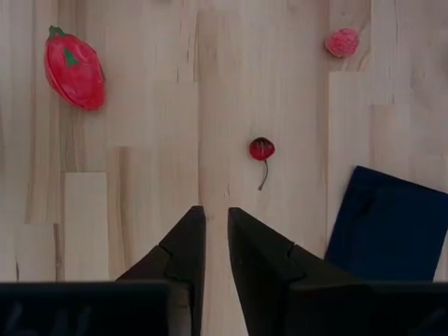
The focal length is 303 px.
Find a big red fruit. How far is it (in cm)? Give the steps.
Location: (75, 69)
Endpoints: (75, 35), (75, 105)
Apparent size = 105 - 35 = 70 px
True size ≈ 6.0 cm
Distance = focal length · true size / apparent size = 303 · 6.0 / 70 = 26.0 cm
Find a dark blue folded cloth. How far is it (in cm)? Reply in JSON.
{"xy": [391, 224], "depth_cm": 31.4}
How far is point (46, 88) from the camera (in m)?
0.30
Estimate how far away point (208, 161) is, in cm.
31.3
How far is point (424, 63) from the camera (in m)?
0.33
